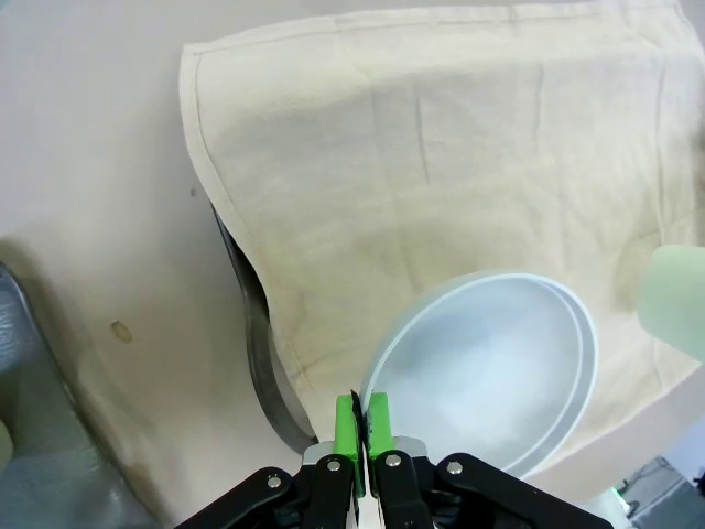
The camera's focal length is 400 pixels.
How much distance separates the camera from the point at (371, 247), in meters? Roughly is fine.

Its depth is about 0.21 m.

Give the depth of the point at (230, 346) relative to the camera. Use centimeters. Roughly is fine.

The point at (230, 346) sits about 23 cm away.

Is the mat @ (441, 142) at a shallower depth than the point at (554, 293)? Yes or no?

no

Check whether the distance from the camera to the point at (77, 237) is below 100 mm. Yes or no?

no

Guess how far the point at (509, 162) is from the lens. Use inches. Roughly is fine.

Roughly 9 in from the viewpoint.

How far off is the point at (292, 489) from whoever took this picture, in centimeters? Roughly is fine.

Approximately 9 cm.

